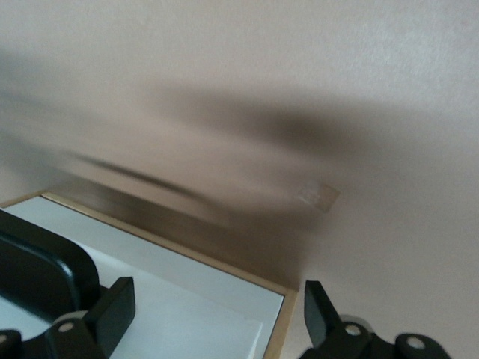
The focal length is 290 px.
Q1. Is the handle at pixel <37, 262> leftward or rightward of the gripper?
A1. Left.

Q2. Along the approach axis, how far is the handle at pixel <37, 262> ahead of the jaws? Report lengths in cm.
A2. 1.6 centimetres in the pointing direction.

